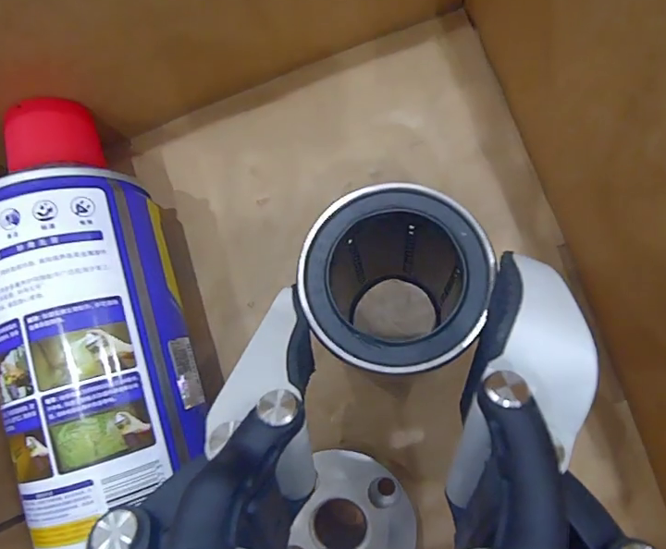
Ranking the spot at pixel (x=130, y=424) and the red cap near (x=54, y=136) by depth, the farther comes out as the red cap near (x=54, y=136).
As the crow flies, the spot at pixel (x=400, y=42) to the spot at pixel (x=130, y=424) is 17.4 centimetres.
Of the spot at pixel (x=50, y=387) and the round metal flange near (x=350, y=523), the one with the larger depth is the round metal flange near (x=350, y=523).
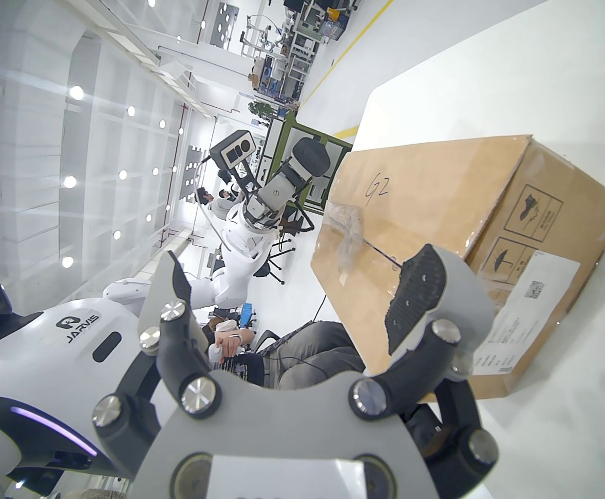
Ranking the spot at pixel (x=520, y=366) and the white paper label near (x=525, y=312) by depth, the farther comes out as the spot at pixel (x=520, y=366).
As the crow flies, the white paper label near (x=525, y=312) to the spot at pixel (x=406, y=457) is 23.3 centimetres.
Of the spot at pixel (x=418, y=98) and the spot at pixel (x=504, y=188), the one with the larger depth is the spot at pixel (x=418, y=98).
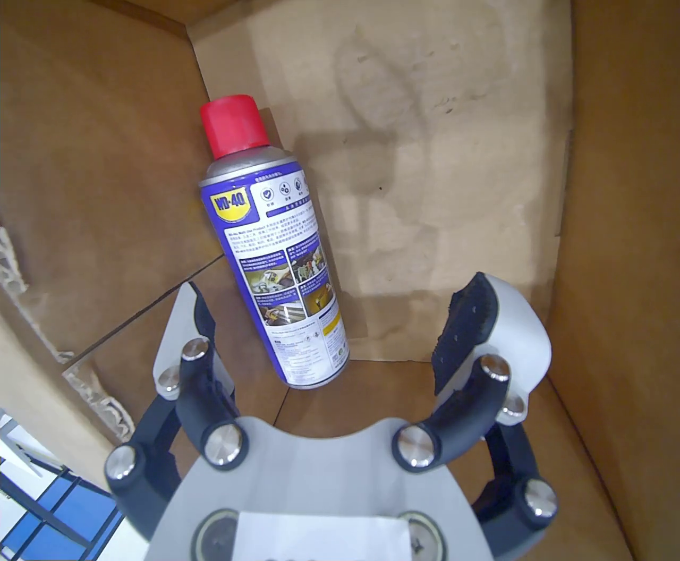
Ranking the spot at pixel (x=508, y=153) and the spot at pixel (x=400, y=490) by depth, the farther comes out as the spot at pixel (x=508, y=153).
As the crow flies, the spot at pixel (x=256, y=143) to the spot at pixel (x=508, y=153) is 14.9 centimetres.
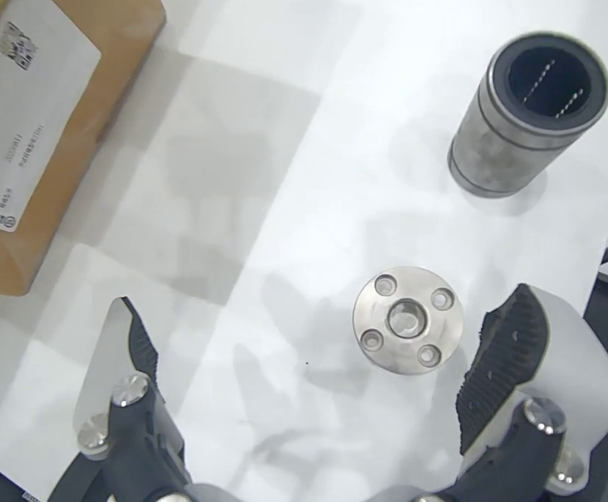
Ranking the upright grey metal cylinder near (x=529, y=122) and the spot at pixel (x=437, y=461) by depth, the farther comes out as the spot at pixel (x=437, y=461).
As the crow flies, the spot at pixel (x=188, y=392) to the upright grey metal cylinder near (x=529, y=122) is 22.8 centimetres.
